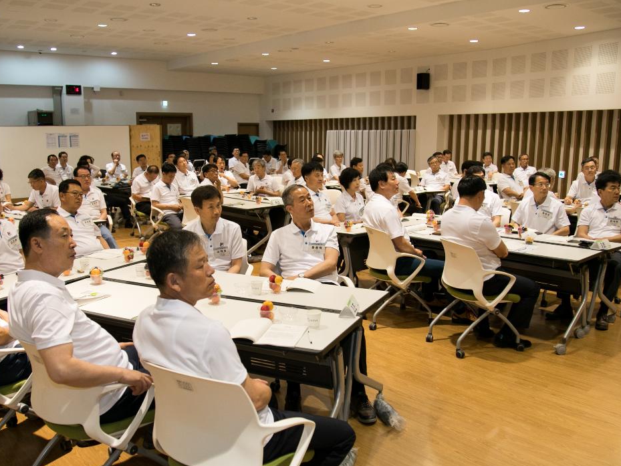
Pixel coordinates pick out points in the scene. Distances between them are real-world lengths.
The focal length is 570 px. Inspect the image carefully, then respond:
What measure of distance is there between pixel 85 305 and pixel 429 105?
39.6 feet

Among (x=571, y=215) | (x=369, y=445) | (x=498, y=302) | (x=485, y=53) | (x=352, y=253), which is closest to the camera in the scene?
(x=369, y=445)

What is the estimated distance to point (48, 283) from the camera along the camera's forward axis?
231cm

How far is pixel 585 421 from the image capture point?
355 cm

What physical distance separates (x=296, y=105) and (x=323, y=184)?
11.0m

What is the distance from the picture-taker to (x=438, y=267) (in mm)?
5280

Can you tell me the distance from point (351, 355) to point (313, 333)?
15.2 inches

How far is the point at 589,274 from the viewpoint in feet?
17.1

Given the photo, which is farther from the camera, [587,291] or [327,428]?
[587,291]

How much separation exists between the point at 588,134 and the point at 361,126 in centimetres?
602

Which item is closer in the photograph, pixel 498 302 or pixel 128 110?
pixel 498 302

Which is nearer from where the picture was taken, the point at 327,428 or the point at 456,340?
the point at 327,428

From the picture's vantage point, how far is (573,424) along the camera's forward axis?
3505 millimetres

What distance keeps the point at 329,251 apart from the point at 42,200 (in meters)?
4.74

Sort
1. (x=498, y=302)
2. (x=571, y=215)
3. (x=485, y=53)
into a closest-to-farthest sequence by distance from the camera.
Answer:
(x=498, y=302)
(x=571, y=215)
(x=485, y=53)

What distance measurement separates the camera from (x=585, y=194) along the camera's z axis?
331 inches

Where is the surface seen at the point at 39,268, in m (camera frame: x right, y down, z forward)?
(-1.17, 0.15, 2.38)

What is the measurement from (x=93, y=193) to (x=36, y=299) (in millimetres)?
4674

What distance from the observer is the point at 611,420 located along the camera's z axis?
141 inches

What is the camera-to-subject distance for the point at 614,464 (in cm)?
310

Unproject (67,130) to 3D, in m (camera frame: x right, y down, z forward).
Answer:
(-6.15, -2.61, 14.11)

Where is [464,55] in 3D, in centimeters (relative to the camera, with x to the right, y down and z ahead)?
(343, -395, 1311)

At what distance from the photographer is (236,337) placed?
268 centimetres
